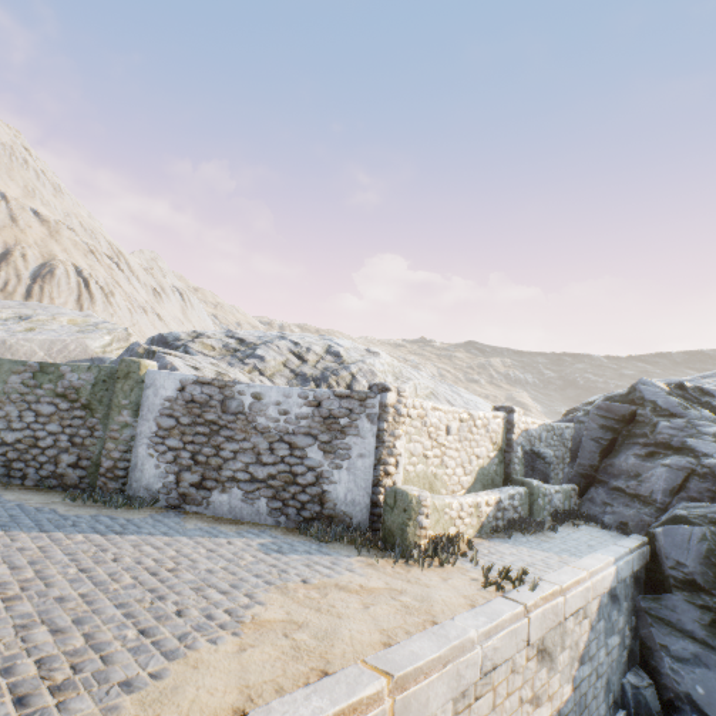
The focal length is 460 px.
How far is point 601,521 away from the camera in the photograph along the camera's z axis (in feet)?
48.1

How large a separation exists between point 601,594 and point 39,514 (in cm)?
1075

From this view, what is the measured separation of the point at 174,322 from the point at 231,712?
206 ft

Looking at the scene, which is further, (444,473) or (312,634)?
(444,473)

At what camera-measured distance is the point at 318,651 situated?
16.2 feet

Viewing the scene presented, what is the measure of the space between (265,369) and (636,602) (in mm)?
12943

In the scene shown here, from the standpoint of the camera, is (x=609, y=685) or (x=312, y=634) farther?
(x=609, y=685)

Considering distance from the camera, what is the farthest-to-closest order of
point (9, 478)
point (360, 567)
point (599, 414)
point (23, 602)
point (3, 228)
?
point (3, 228) > point (599, 414) > point (9, 478) > point (360, 567) > point (23, 602)

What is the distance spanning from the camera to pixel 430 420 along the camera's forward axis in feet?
36.6

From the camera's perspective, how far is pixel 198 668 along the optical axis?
432 cm

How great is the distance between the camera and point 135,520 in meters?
8.73

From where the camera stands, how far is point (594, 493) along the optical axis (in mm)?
15705

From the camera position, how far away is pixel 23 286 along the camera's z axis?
36.8 meters

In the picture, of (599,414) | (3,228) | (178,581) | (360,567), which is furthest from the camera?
(3,228)

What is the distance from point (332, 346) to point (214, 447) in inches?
464

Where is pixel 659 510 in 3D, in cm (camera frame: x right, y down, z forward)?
(791, 401, 1290)

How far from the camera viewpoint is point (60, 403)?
1053cm

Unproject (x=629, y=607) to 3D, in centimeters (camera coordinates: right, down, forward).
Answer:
(609, 562, 1108)

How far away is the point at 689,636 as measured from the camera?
421 inches

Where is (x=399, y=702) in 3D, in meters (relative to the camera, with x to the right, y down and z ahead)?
(0.36, 3.20, 4.41)

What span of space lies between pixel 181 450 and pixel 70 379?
3.42 meters

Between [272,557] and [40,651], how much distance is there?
12.7ft

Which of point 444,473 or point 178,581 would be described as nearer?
point 178,581
